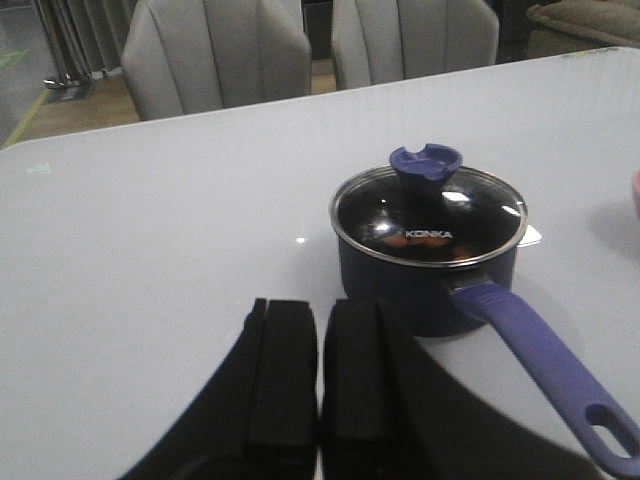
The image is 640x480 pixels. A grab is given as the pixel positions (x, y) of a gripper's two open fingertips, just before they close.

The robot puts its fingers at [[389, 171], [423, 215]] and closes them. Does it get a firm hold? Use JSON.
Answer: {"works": true}

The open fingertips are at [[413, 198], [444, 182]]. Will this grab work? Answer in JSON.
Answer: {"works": false, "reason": "too_narrow"}

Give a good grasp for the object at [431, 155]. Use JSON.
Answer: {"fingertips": [[378, 197], [475, 193]]}

